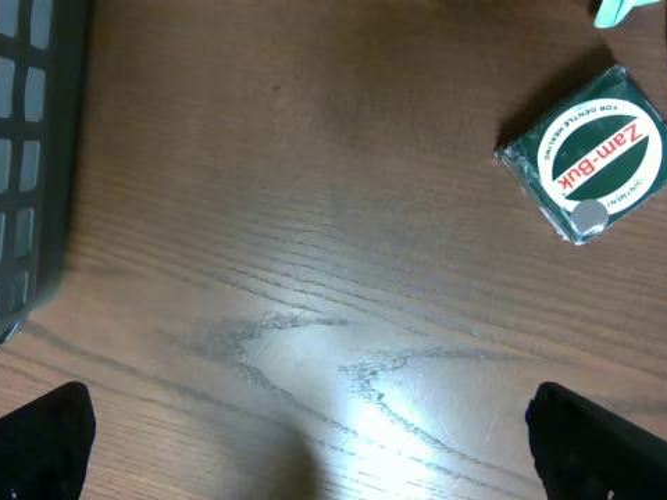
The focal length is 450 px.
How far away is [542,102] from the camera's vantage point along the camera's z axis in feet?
0.802

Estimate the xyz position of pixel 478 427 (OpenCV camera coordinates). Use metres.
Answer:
(0.088, 0.108, 0.279)

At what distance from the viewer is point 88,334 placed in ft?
0.984

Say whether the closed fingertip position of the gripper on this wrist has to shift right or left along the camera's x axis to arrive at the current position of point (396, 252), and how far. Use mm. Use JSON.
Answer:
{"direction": "right", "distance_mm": 43}

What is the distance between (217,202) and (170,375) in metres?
0.123

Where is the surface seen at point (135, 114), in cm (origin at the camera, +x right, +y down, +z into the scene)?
(-12.2, -8.3, 27.0)

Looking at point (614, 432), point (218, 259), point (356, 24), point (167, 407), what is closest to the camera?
point (614, 432)

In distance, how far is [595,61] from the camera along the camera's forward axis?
23.8 cm

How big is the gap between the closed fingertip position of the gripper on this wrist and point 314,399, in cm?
20.3

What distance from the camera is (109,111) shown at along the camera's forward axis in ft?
0.891

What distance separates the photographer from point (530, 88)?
0.244 m

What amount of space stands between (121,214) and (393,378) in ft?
0.660

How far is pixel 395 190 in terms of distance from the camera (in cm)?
26.1

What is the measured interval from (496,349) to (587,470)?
19.9 cm

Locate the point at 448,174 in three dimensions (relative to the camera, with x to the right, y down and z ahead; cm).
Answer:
(6.4, -4.2, 25.6)

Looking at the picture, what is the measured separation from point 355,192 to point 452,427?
15.6cm

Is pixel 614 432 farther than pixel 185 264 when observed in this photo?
No

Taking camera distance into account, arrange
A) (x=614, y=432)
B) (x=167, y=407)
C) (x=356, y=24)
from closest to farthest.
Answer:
(x=614, y=432), (x=356, y=24), (x=167, y=407)

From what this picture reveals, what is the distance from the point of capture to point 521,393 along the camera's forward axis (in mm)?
273

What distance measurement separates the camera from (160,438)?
0.307 metres

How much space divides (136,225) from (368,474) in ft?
0.722

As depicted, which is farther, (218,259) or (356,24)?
(218,259)

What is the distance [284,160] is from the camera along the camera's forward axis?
0.265 meters

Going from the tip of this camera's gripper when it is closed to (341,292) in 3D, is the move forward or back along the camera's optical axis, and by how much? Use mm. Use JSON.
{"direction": "forward", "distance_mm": 180}

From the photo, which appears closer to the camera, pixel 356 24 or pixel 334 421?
pixel 356 24

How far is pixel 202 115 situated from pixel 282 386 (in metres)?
0.176

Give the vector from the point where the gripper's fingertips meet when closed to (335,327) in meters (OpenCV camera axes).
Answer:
(0.008, 0.013, 0.184)
